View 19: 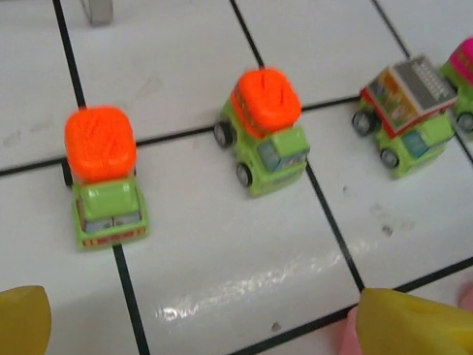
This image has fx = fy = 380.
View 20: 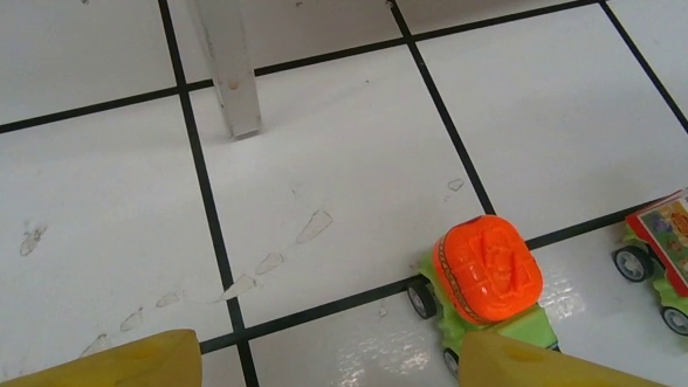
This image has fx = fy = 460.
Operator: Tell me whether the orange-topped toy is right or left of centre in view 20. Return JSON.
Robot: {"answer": "right"}
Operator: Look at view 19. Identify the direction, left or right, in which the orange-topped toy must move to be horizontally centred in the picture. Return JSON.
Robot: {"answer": "right"}
